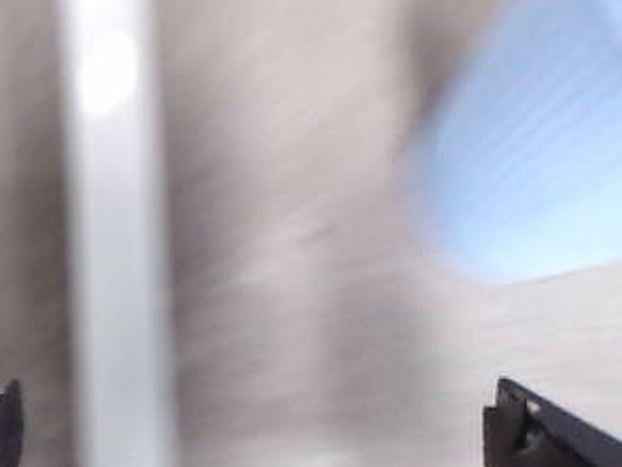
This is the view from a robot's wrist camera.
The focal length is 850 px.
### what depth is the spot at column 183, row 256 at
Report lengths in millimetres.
218

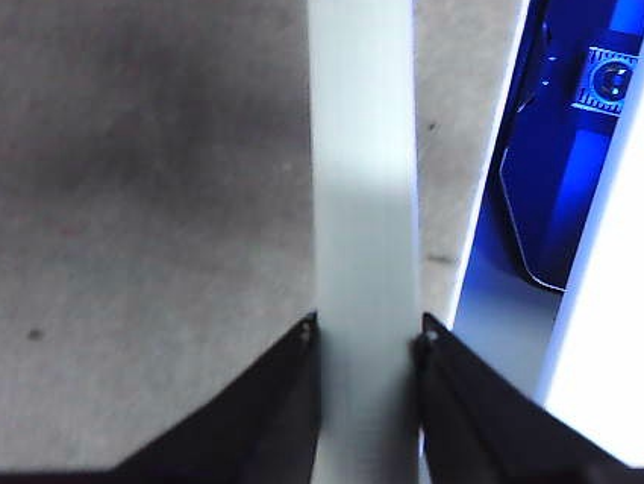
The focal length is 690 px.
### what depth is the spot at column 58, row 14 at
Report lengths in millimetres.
254

